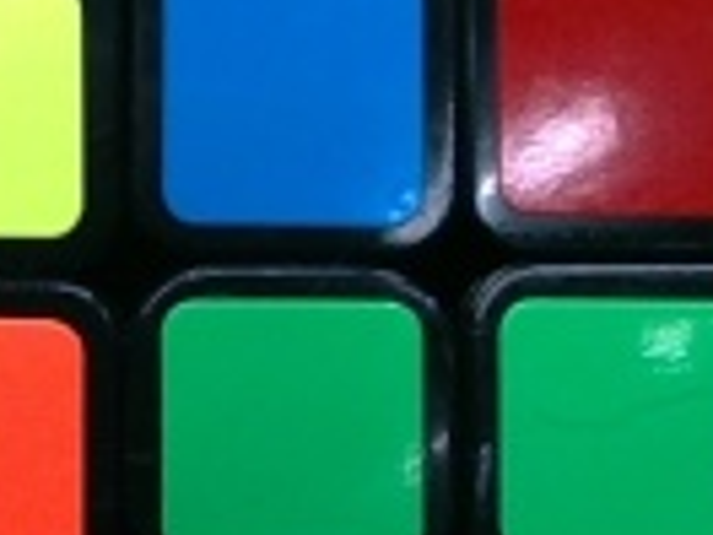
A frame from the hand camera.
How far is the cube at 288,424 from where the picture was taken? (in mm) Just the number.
73
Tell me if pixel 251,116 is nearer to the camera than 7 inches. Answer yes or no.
Yes.
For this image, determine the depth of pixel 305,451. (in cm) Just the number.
7.3
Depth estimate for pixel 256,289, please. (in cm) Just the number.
7.2
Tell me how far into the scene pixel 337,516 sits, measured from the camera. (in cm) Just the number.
7.3
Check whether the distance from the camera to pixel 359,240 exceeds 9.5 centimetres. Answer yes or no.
No.
